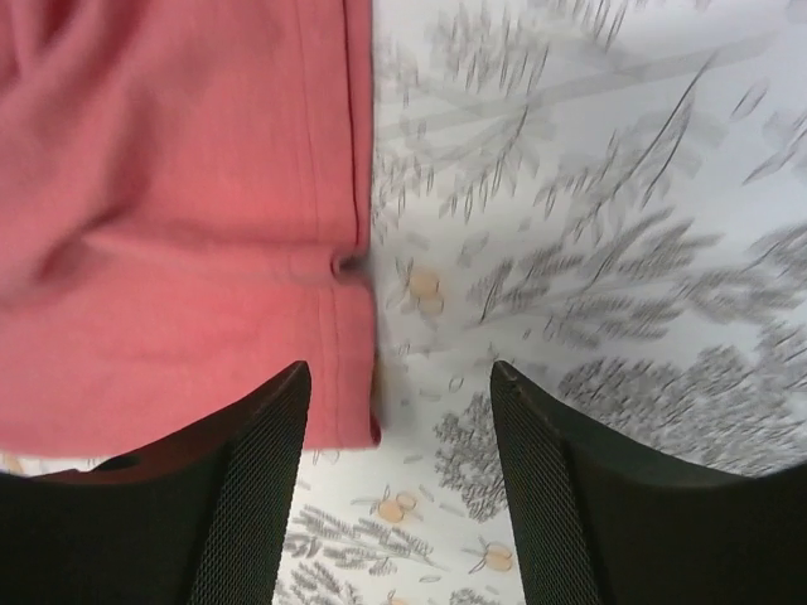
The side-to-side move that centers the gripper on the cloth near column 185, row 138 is 3 inches to the left.
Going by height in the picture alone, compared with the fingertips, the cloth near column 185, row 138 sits higher.
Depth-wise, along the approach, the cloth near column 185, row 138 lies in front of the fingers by 3 inches.
